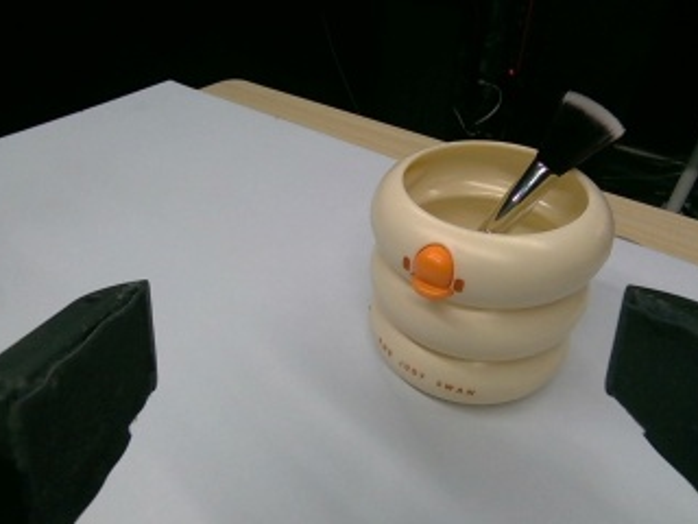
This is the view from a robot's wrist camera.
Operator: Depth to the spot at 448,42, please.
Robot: 127.0 centimeters.
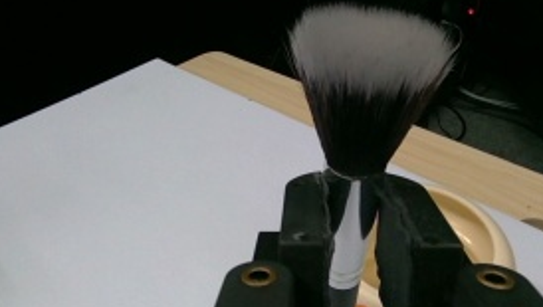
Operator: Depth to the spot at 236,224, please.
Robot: 36.9 centimeters.
